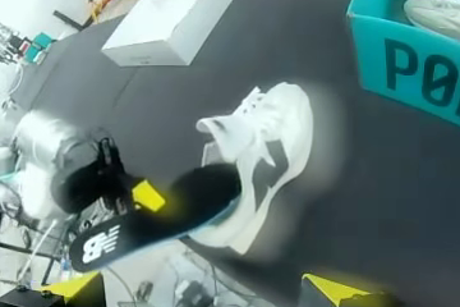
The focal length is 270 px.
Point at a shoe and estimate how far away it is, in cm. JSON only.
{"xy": [260, 163], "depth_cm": 36.0}
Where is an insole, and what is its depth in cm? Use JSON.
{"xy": [159, 224], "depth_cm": 31.4}
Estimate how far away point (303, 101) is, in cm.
39.0
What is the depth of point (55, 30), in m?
3.59
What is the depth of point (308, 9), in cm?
49.7
